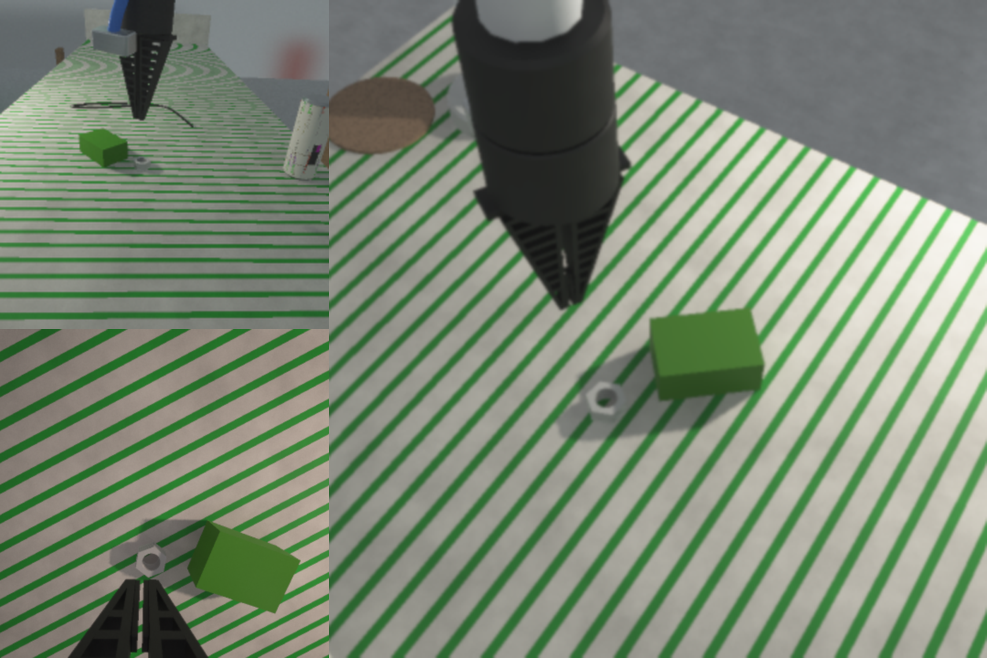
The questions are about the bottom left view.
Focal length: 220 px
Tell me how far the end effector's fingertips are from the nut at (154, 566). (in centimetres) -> I estimate 10 cm.
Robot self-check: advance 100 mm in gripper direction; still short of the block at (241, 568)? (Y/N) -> N
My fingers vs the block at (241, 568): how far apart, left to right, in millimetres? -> My estimate is 82 mm to the right.
